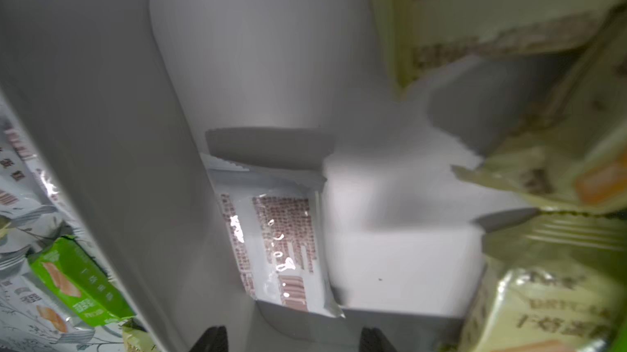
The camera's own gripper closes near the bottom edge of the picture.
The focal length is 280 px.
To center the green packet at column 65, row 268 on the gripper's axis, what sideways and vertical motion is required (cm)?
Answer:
left: 15.5, down: 4.2
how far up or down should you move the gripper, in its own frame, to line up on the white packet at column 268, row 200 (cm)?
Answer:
up: 3.6
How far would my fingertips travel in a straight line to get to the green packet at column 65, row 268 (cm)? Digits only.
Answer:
17.9
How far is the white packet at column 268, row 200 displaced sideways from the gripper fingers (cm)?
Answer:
left: 1.1
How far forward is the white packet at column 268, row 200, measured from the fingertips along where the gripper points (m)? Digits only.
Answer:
0.028
